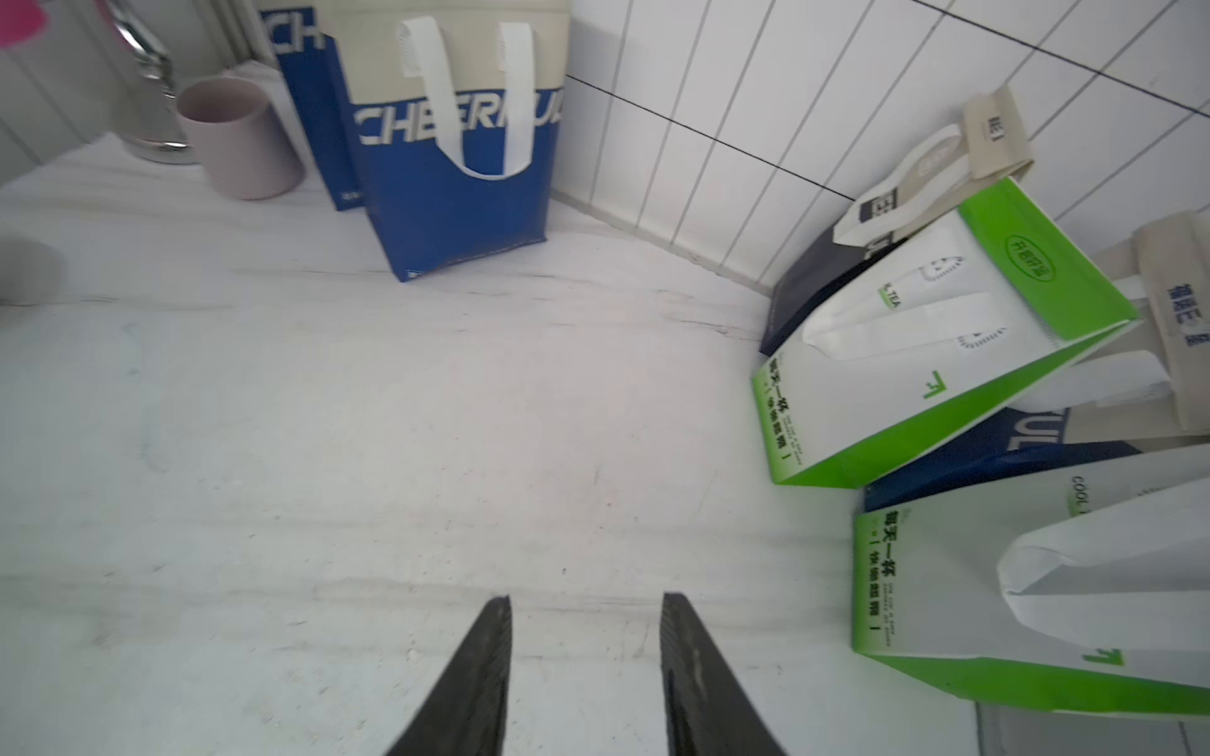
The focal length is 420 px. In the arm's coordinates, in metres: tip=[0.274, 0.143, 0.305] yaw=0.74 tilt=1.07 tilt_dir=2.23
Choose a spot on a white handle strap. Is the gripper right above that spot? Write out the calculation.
White handle strap: pixel (960, 316)
Going straight down, the gripper lands at: (530, 668)
Gap right in the picture ≈ 0.264 m
Gap up in the picture ≈ 0.187 m
Picture right, in the arm's axes = (cos(yaw), sin(yaw)) = (cos(0.74), sin(0.74)) = (0.738, 0.674)
Picture up, in the arm's axes = (-sin(yaw), cos(yaw)) = (-0.674, 0.738)
Move = gap right · picture right + gap up · picture up = 0.264 · (0.738, 0.674) + 0.187 · (-0.674, 0.738) = (0.069, 0.316) m
Target = tip + move = (0.274, 0.143) + (0.069, 0.316) = (0.343, 0.459) m
Length of the move = √(0.069² + 0.316²) = 0.323 m
Lined up (within 0.02 m)? 0.323 ≥ 0.02, so no
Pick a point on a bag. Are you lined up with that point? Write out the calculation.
Bag: pixel (1031, 589)
Going straight down, the gripper lands at: (530, 668)
Gap right in the picture ≈ 0.288 m
Gap up in the picture ≈ 0.038 m
Picture right, in the arm's axes = (cos(yaw), sin(yaw)) = (cos(0.74), sin(0.74)) = (0.738, 0.674)
Picture up, in the arm's axes = (-sin(yaw), cos(yaw)) = (-0.674, 0.738)
Move = gap right · picture right + gap up · picture up = 0.288 · (0.738, 0.674) + 0.038 · (-0.674, 0.738) = (0.187, 0.222) m
Target = tip + move = (0.274, 0.143) + (0.187, 0.222) = (0.461, 0.365) m
Length of the move = √(0.187² + 0.222²) = 0.290 m
Lined up (within 0.02 m)? 0.290 ≥ 0.02, so no
